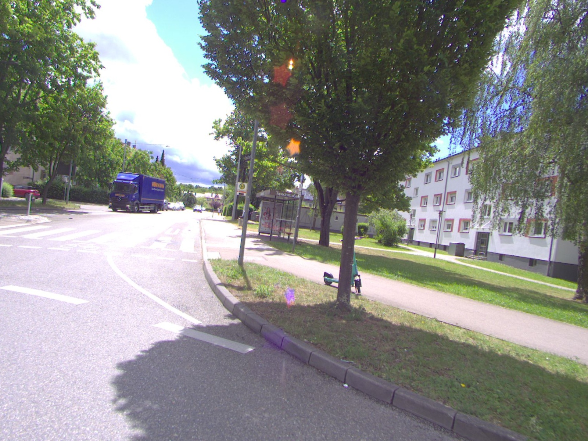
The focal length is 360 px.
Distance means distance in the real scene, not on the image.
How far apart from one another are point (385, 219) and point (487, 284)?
19.6 metres

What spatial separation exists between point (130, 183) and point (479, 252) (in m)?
33.8

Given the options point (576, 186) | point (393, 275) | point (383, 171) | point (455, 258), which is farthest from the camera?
point (455, 258)

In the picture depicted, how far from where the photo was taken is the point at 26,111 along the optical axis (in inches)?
955

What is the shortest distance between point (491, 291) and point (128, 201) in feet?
110

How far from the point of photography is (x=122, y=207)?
35932 mm

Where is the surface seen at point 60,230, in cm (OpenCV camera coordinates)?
(-950, 37, 1433)

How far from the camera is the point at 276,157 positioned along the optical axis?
22.6m

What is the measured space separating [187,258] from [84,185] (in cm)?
4790

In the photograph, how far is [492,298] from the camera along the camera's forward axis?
9793 mm

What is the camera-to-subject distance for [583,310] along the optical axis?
10.9 metres

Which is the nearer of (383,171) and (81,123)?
(383,171)

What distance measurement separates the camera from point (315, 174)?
563cm

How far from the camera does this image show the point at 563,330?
23.0ft

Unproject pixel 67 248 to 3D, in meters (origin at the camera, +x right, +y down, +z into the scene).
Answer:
(-6.34, 0.75, 9.84)

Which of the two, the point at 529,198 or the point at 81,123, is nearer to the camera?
the point at 529,198

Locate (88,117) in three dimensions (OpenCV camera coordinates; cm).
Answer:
(-1737, -838, 3013)

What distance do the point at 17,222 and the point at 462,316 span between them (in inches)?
674

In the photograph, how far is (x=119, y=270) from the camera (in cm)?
787

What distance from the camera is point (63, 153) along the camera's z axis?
31.0 meters

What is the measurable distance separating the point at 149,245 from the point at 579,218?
47.6 feet

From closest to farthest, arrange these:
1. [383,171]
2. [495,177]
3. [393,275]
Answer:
[383,171]
[393,275]
[495,177]

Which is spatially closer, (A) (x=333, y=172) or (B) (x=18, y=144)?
(A) (x=333, y=172)
